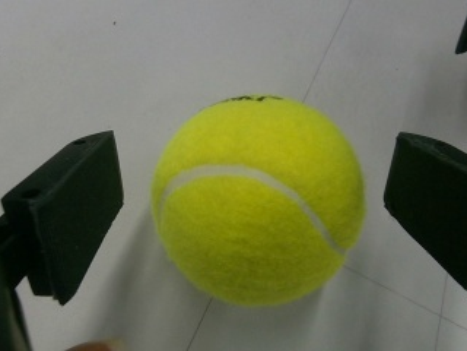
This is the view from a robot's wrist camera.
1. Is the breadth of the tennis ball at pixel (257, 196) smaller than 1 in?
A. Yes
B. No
B
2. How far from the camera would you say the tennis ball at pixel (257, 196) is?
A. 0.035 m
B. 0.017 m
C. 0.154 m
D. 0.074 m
D
